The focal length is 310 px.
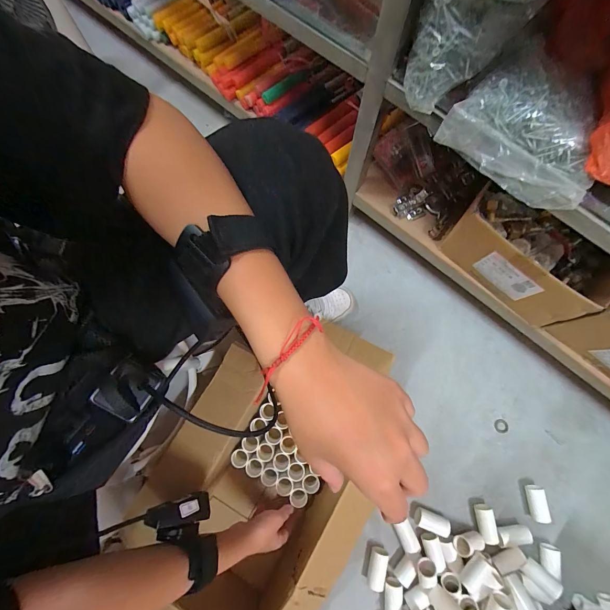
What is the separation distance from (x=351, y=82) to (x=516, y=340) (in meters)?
0.598

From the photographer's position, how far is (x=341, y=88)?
0.589m

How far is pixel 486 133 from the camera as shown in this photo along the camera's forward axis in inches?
12.87

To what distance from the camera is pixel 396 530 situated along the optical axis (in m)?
0.530

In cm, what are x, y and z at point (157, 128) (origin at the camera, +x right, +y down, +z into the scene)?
(-9.1, -10.9, 19.0)

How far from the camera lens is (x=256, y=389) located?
0.466 meters

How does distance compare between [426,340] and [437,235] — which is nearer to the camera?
[437,235]

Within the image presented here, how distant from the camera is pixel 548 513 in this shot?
528 millimetres

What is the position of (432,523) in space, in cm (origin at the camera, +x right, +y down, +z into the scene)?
(22.3, 38.2, 52.7)

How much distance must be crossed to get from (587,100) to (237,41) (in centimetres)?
60.1

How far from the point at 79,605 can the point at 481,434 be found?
62.6 cm

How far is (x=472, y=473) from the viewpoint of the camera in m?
0.571

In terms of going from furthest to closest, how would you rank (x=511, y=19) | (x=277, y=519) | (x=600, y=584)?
(x=600, y=584) > (x=277, y=519) > (x=511, y=19)

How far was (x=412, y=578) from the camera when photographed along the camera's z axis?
0.503 meters

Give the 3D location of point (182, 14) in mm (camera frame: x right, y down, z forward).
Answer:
(-247, -586, 627)

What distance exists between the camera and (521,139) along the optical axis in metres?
0.318

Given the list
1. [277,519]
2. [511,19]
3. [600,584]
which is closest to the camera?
[511,19]

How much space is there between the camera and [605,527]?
0.539m

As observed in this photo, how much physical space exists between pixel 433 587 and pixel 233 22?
3.485ft

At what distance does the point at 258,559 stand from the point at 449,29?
804 mm

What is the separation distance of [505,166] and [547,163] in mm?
40

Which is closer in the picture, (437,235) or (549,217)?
(549,217)

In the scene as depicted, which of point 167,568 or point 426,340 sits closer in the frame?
point 167,568
